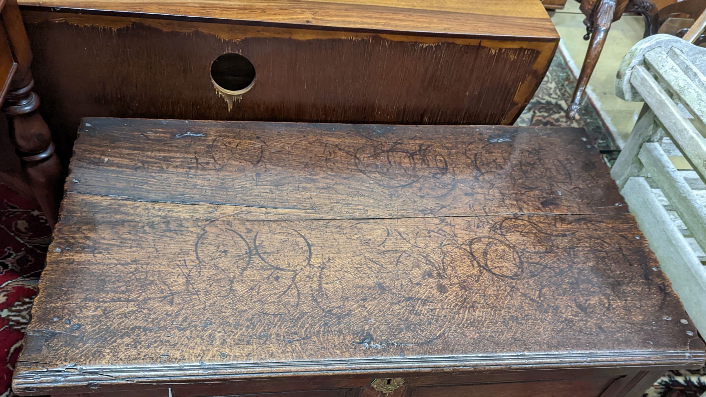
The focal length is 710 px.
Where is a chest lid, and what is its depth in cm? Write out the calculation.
Location: (343, 253)
Edge pixels: (49, 253), (652, 258)
Apparent size = √((652 - 49)² + (258 - 253)²) = 603 px
Real size ≈ 105.4 cm
Distance = focal length · real size / apparent size = 710 · 105.4 / 603 = 124.1 cm
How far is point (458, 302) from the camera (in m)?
1.207
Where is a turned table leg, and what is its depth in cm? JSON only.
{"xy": [30, 121], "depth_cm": 136.0}
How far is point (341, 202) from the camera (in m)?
1.332
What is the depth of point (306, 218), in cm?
129.6
